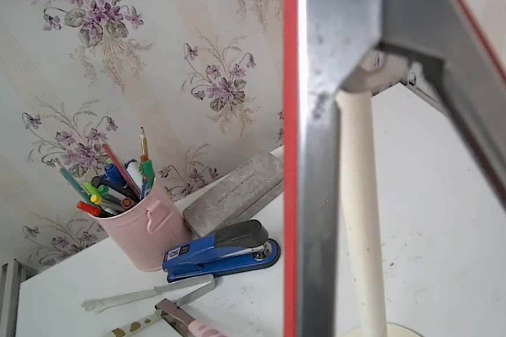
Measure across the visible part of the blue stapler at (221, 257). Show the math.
Physical size ≈ 5.9 cm
Edge pixels: (217, 230), (224, 274)
Size in the image = √((224 − 217)² + (274 − 230)²) = 45 px
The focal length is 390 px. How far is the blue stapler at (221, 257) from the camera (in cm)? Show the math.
Distance = focal length × physical size / size in the image = 390 × 5.9 / 45 = 51.1 cm
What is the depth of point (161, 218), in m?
0.512
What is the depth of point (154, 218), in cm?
50.1
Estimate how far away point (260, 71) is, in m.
0.650
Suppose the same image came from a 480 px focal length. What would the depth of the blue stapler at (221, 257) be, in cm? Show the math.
Distance = focal length × physical size / size in the image = 480 × 5.9 / 45 = 62.9 cm
